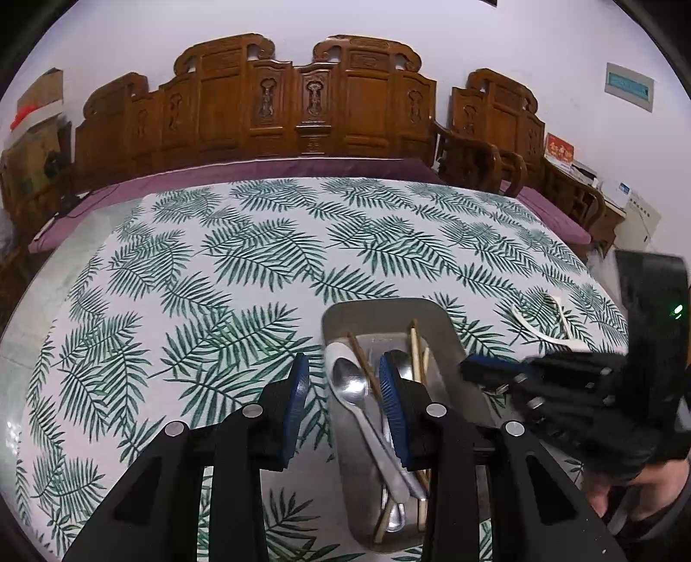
Which is the closer of the two, pixel [290, 229] or pixel [346, 388]? pixel [346, 388]
Which is the closer of the two, pixel [264, 343] or pixel [176, 198]? pixel [264, 343]
Which is the closer of the two, pixel [345, 514] or pixel [294, 98]? pixel [345, 514]
Looking at this photo, what's the depth of pixel [362, 376] (millimeters)? 231
What distance separates pixel [290, 229] from pixel [264, 343] (millimeters)? 224
